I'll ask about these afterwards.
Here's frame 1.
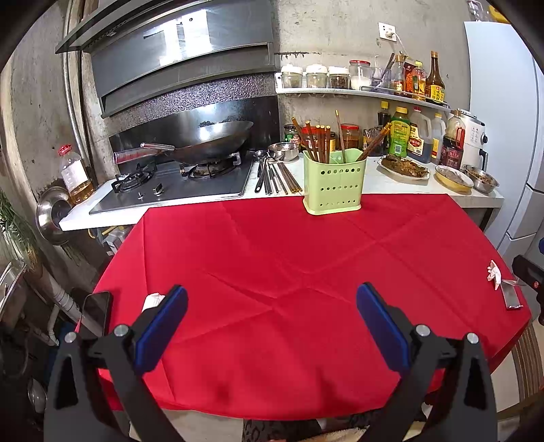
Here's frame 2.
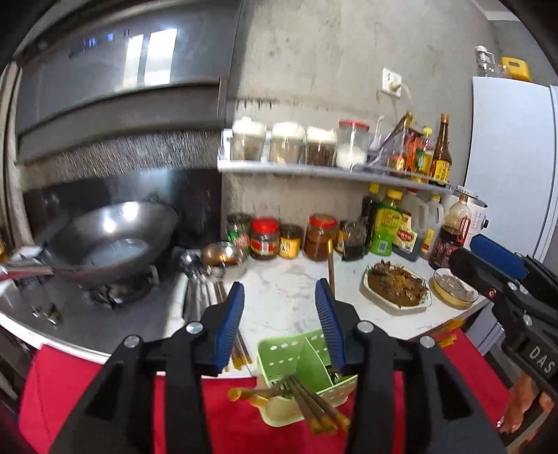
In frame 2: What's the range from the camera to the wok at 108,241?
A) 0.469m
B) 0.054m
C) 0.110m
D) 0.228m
A) 0.469m
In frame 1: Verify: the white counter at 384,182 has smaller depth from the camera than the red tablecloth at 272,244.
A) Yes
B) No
B) No
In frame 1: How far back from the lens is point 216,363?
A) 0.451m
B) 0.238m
B) 0.238m
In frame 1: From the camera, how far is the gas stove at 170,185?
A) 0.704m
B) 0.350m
A) 0.704m
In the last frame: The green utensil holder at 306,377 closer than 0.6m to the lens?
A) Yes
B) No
A) Yes
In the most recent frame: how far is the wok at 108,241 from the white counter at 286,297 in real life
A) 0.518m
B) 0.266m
A) 0.518m
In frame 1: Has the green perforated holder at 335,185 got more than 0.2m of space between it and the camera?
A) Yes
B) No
A) Yes
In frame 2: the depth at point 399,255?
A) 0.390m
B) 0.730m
B) 0.730m
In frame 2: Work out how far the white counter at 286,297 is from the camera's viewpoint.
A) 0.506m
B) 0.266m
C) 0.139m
A) 0.506m
